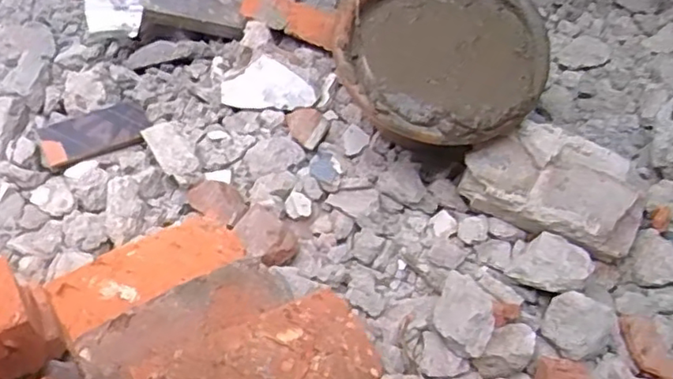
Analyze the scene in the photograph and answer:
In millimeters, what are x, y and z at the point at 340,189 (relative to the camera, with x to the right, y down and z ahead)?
(6, 1, 810)

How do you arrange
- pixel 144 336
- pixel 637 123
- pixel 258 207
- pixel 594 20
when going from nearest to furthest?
pixel 144 336
pixel 258 207
pixel 637 123
pixel 594 20

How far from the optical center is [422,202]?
2.584 ft

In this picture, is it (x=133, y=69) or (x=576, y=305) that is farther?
(x=133, y=69)

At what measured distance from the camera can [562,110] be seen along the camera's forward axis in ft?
2.879

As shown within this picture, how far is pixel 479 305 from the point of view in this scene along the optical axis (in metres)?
0.646

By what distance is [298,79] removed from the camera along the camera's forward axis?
0.862m

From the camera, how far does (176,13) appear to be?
0.909 meters

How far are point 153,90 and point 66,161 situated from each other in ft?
0.539

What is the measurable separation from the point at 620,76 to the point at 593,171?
10.81 inches

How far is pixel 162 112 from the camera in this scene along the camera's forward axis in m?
0.877

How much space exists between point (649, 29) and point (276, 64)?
0.599m

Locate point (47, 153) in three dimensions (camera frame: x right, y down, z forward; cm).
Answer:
(-37.5, -4.7, 81.2)

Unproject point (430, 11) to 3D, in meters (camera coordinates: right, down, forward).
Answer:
(0.116, -0.221, 0.776)

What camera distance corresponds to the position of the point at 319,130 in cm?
86.2

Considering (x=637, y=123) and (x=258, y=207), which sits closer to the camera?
(x=258, y=207)

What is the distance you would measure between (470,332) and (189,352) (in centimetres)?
32.7

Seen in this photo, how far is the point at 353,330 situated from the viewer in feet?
1.444

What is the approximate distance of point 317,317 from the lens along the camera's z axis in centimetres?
44.2

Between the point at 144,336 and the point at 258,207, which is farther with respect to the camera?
the point at 258,207

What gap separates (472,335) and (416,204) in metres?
0.200

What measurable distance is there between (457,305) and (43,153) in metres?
0.560

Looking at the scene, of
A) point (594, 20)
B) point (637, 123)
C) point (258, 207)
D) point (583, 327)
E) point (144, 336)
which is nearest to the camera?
point (144, 336)
